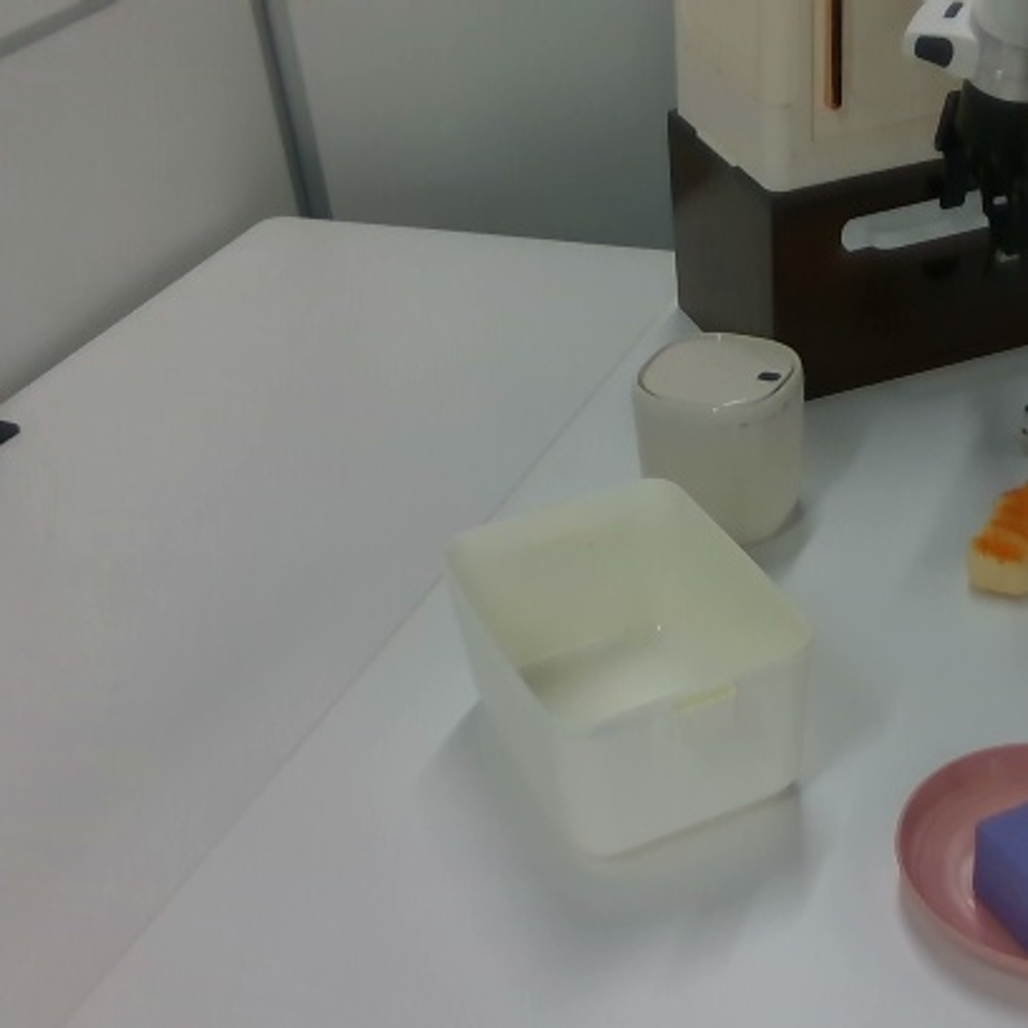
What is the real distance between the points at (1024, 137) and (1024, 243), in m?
0.087
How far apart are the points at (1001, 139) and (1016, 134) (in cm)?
1.2
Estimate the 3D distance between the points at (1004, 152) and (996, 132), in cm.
2.0
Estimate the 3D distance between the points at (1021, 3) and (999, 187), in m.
0.169
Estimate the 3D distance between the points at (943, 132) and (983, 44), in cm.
16.6
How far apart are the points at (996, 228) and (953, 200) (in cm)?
10.4
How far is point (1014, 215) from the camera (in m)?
1.228
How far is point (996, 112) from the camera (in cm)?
118.7
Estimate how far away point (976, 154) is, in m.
1.267
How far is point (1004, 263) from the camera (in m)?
1.286
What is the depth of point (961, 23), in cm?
116.2
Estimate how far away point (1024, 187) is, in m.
1.214
